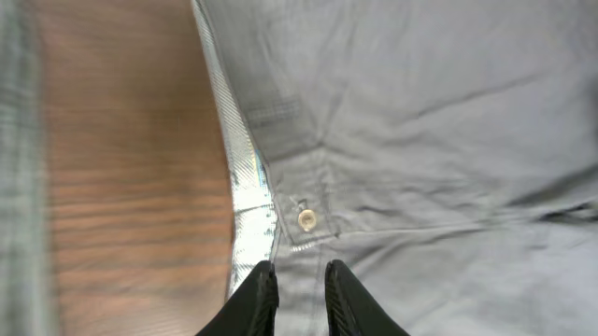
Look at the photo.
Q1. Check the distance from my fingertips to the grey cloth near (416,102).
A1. 9.9 in

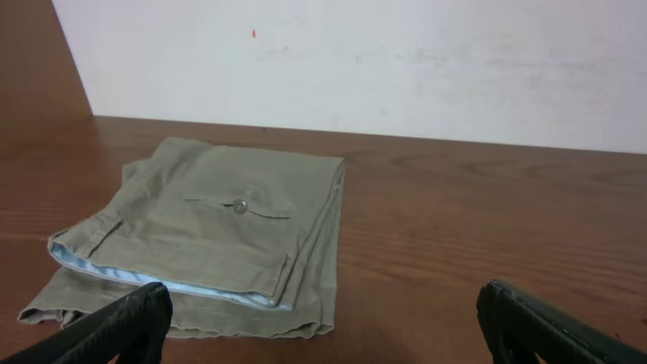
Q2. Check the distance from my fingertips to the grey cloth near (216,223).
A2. 10.5 in

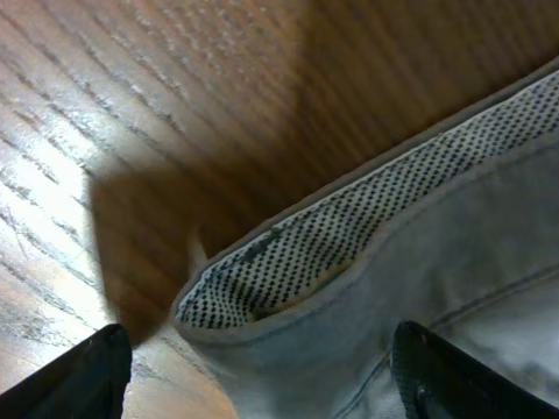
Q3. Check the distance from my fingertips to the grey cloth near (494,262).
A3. 2.6 in

